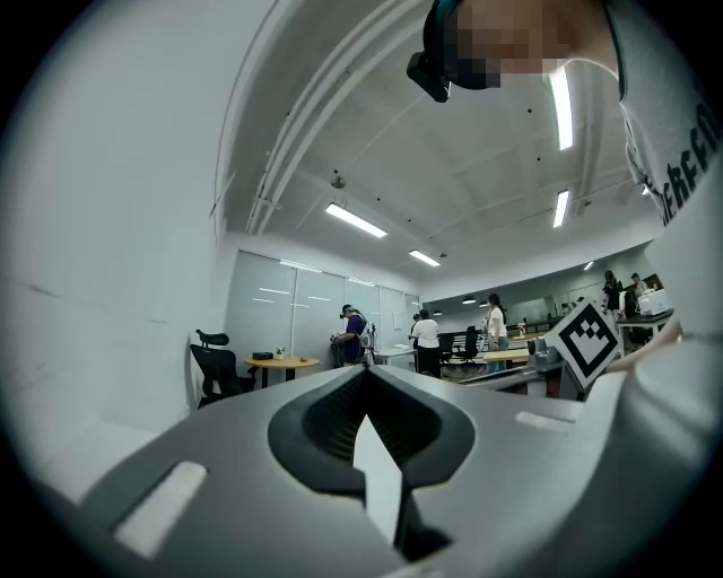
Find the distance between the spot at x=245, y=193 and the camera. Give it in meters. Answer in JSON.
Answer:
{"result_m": 2.31}
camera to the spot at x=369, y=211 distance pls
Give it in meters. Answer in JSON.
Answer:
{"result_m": 3.19}
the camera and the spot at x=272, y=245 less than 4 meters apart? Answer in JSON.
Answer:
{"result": true}
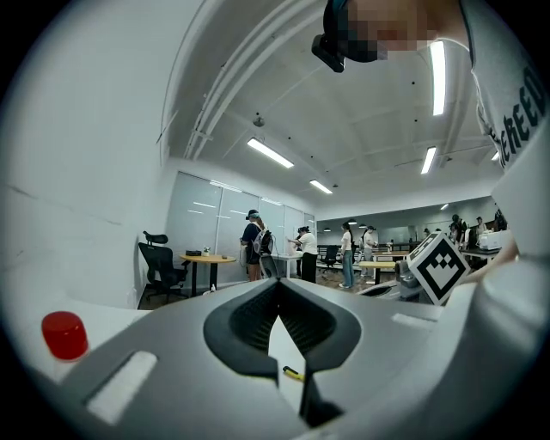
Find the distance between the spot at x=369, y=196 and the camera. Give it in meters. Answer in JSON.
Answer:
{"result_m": 4.32}
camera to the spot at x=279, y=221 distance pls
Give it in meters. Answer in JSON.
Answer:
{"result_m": 3.97}
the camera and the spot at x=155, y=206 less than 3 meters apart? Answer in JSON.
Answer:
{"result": true}
